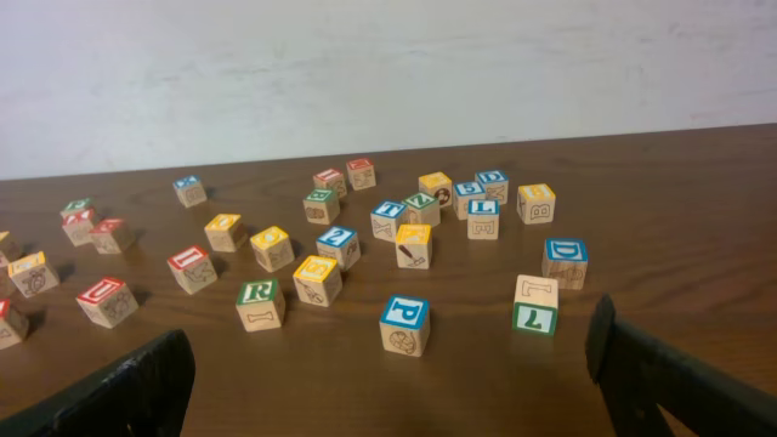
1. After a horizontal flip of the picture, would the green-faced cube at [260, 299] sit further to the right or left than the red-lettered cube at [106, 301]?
left
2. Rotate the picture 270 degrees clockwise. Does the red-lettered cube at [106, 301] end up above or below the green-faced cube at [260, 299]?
below
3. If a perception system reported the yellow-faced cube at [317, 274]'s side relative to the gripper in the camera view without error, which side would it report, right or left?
left
